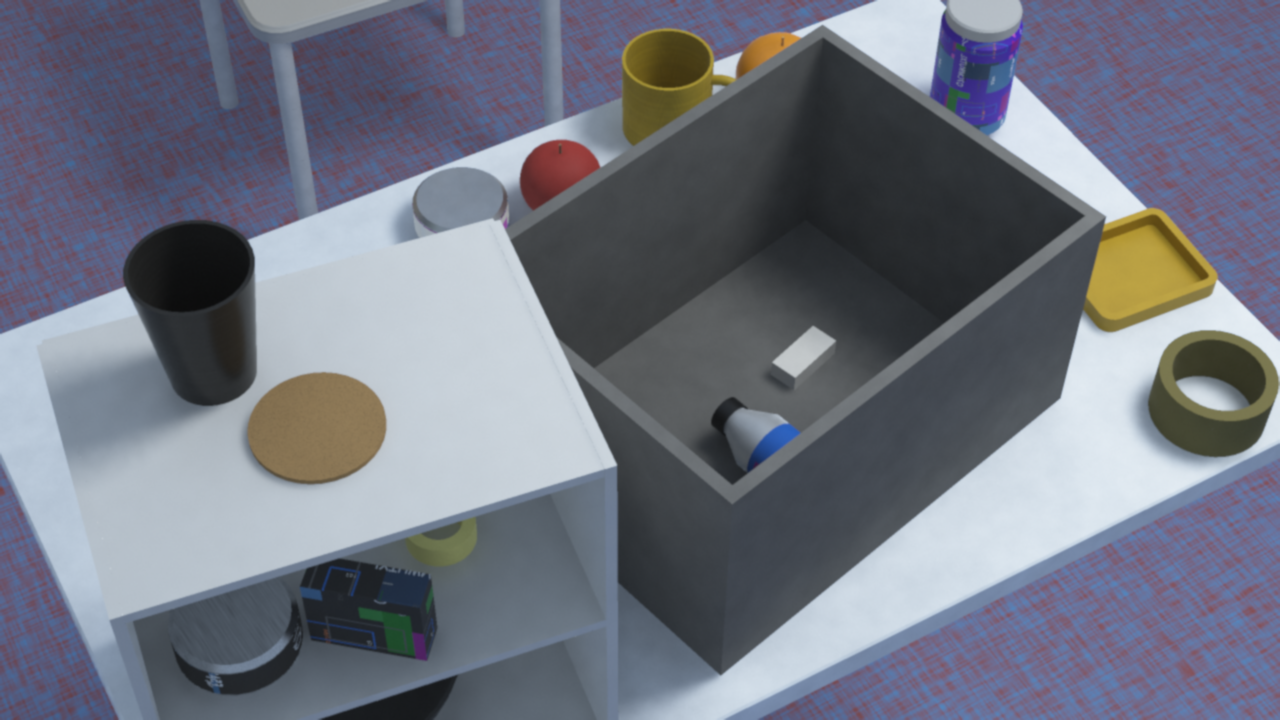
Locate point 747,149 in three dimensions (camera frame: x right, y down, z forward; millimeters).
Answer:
(90, -175, 1756)

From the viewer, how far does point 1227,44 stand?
335.3 cm

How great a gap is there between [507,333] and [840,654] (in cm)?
42.1

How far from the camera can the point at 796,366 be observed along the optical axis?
5.804 ft

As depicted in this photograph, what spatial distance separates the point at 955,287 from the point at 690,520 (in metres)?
0.411

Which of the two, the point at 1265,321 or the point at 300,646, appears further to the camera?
the point at 1265,321

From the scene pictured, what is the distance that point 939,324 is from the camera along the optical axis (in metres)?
1.822

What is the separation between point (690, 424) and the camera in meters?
1.749

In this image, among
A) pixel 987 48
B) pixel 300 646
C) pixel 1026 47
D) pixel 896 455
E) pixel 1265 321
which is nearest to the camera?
pixel 300 646

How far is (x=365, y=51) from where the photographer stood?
3.331 m

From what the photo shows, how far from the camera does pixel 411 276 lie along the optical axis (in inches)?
54.86

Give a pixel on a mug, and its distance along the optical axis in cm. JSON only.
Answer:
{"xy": [664, 69], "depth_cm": 198.1}

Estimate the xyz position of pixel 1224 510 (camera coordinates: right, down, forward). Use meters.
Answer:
(0.767, 0.197, 2.763)

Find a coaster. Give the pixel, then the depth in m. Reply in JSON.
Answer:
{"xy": [317, 428], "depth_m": 1.306}

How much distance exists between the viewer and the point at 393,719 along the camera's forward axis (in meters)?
1.555

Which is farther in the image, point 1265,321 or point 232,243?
point 1265,321

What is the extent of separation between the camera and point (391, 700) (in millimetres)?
1567

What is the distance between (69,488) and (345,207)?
0.373 metres

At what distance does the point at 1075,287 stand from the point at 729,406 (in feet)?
0.954
